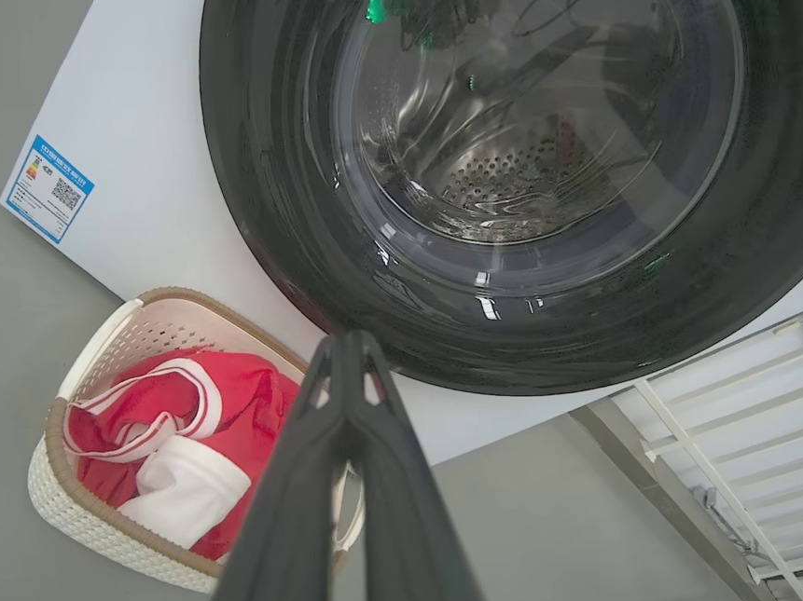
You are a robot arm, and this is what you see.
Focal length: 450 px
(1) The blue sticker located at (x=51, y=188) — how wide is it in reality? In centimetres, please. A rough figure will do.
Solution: 6
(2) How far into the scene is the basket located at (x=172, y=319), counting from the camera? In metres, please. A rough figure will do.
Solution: 0.43
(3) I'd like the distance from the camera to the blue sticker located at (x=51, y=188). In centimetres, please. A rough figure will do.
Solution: 42
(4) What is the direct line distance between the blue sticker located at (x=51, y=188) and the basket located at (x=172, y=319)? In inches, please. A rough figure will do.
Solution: 7
